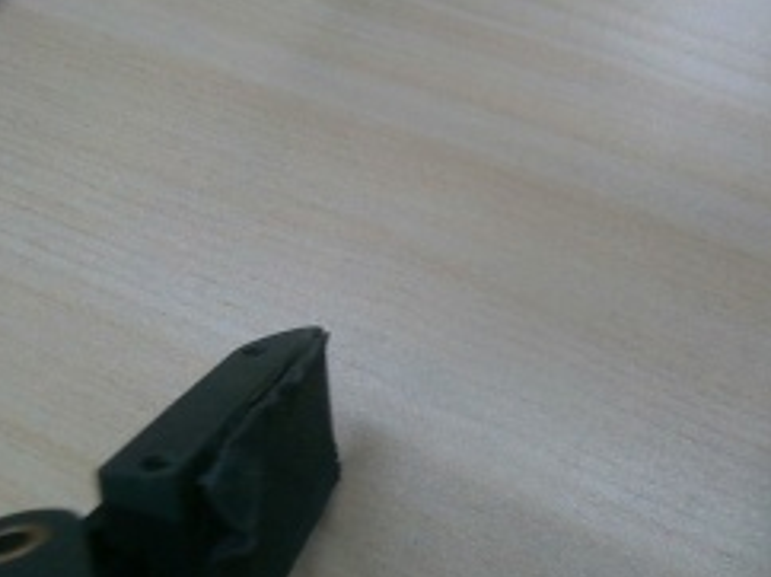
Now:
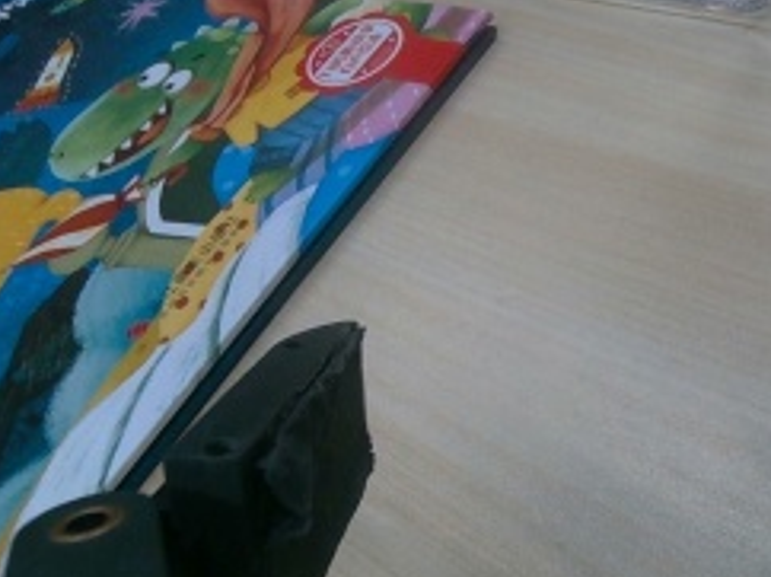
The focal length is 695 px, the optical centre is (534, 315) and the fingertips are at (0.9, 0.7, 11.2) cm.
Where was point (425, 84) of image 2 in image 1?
out of view
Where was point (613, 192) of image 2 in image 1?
[189, 111]
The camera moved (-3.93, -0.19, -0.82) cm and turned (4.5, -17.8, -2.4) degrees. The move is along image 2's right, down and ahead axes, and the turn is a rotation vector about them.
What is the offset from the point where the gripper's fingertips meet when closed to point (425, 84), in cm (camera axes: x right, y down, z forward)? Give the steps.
In image 1: out of view, so can't triangulate
Depth by eye ~ 19.8 cm
Right of the camera = (x - centre x) * depth / focal length = (425 - 534) * 19.8 / 695 = -3.1 cm
Down from the camera = (y - centre y) * depth / focal length = (84 - 315) * 19.8 / 695 = -6.6 cm
From the fingertips = (right, down, depth) - fingertips = (-3.1, -6.6, 19.8) - (0.9, 0.7, 11.2) = (-4.0, -7.3, 8.6) cm
Between the fingers? no
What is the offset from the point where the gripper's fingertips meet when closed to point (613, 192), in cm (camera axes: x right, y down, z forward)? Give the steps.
In image 1: (189, 111)
Lens distortion: small
Without the rotation = (189, 111) rotated by (-4.5, 17.8, 2.4) degrees = (439, 177)
Shift in x = 439 - 613 = -174 px
Pixels from centre = 439 - 534 = -95 px
Depth = (focal length * move right - pixels from centre * move ahead) / shift = (695 * (-3.93) - (-95) * (-0.82)) / (-174) = (-2731.35 - 77.9) / (-174) = -2809.25 / (-174) = 16.1 cm
Right of the camera = (x - centre x) * depth / focal length = (613 - 534) * 16.1 / 695 = 1.8 cm
Down from the camera = (y - centre y) * depth / focal length = (192 - 315) * 16.1 / 695 = -2.8 cm
From the fingertips = (right, down, depth) - fingertips = (1.8, -2.8, 16.1) - (0.9, 0.7, 11.2) = (0.9, -3.5, 4.9) cm
Between the fingers? no
